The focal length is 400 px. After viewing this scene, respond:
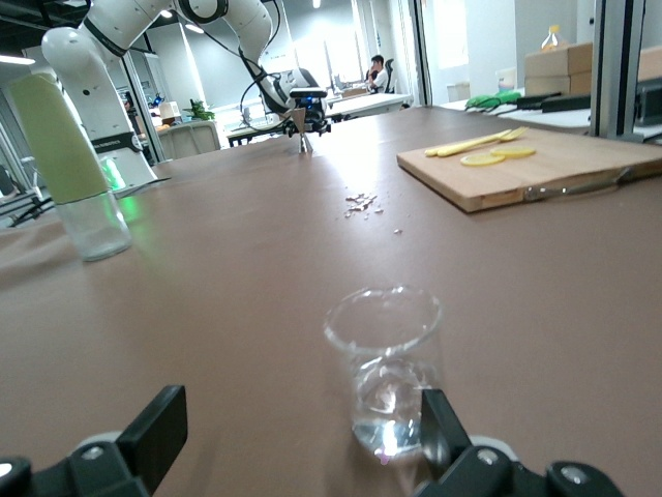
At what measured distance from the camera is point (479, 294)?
27.5cm

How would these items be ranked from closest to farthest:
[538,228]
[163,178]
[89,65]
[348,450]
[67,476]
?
[67,476] → [348,450] → [538,228] → [89,65] → [163,178]

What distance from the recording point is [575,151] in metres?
0.498

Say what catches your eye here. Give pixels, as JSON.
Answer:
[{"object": "glass", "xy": [387, 367]}]

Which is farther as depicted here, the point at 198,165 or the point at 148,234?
the point at 198,165

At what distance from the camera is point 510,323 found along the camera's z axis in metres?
0.238

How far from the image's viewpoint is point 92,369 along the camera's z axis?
0.285 metres

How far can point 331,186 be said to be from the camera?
0.658 m

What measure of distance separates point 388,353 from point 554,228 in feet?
0.719

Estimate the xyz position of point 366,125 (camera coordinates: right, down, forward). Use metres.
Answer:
(0.116, -0.439, 1.410)

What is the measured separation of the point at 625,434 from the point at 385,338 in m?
0.126

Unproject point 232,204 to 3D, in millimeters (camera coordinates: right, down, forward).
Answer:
(-175, -79, 691)

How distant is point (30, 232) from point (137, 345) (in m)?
0.717

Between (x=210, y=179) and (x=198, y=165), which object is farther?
(x=198, y=165)

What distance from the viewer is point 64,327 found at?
0.361 meters

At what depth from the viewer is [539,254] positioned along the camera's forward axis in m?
0.309

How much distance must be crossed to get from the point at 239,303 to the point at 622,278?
27.8 cm

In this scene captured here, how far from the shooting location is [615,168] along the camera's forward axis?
1.352ft
